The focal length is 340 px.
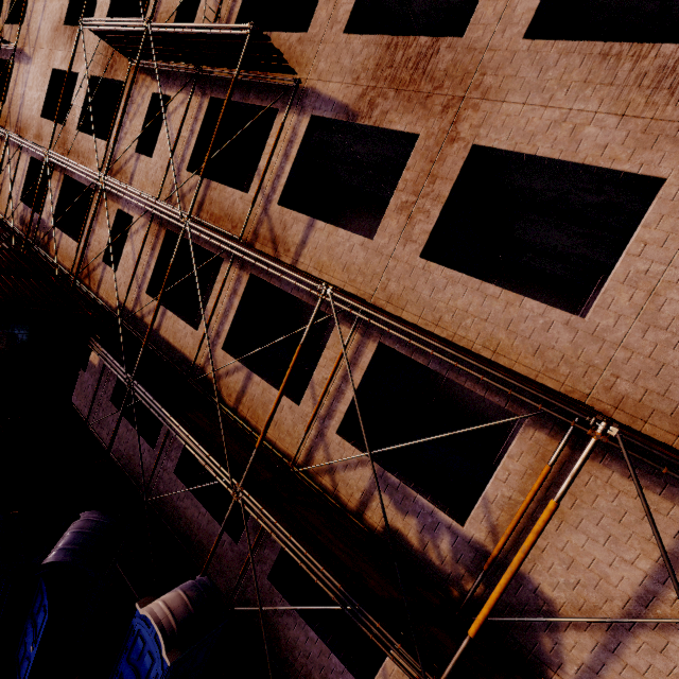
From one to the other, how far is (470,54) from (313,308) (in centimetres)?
1227

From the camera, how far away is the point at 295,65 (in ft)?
27.4

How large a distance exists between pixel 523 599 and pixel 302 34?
12541 millimetres

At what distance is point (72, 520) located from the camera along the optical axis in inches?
259

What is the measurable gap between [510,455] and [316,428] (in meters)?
3.83

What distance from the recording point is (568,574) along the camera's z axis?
516 cm

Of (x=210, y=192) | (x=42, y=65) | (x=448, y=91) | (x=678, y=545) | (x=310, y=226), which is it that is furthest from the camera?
(x=42, y=65)

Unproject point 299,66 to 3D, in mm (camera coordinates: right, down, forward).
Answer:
(-970, -6658, 8273)

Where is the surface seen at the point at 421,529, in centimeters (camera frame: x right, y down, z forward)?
(152, 351, 627)

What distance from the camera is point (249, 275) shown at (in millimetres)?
8742

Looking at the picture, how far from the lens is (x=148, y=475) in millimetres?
10383

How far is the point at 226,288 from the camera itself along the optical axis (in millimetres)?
9125

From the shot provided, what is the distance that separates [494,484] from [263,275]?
6666 millimetres

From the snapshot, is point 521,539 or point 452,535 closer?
point 521,539

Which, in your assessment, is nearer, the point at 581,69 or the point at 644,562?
the point at 644,562

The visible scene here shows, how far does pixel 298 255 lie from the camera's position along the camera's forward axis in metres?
7.99

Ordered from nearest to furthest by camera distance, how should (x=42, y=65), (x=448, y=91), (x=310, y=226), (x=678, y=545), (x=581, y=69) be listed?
1. (x=678, y=545)
2. (x=581, y=69)
3. (x=448, y=91)
4. (x=310, y=226)
5. (x=42, y=65)

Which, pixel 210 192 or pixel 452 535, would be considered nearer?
pixel 452 535

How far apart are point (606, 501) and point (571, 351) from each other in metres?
2.23

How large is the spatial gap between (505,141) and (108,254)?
43.1ft

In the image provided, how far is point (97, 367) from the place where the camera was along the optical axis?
12164mm

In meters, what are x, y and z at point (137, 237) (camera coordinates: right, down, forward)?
(-6.75, -3.42, 11.34)

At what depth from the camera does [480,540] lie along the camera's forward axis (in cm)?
578
